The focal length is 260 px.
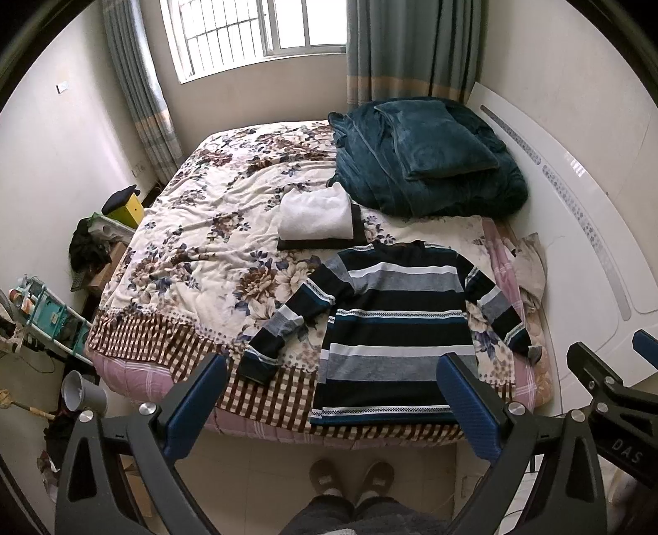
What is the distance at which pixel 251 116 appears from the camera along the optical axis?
5.581 feet

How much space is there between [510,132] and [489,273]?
828 mm

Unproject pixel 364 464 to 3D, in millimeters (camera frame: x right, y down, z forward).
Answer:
(194, 1087, 1083)

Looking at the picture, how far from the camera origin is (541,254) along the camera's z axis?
816 millimetres

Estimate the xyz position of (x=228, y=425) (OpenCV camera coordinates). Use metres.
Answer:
(-0.303, 0.469, 0.610)

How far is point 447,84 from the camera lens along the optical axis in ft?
3.695

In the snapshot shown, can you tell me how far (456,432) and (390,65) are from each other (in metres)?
1.675

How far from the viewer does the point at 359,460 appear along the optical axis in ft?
3.612

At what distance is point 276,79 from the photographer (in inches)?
57.90

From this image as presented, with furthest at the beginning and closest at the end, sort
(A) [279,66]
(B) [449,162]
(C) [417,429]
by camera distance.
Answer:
1. (A) [279,66]
2. (B) [449,162]
3. (C) [417,429]

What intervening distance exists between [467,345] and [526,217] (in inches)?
28.70

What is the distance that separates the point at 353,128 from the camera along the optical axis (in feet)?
3.603

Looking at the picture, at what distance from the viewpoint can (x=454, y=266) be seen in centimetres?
94.5

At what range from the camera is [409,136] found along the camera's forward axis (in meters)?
0.974

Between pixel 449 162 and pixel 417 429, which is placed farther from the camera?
pixel 449 162

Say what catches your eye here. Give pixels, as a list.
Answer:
- bed (195, 255)

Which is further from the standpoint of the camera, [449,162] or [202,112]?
[202,112]

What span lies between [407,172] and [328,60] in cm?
123.4
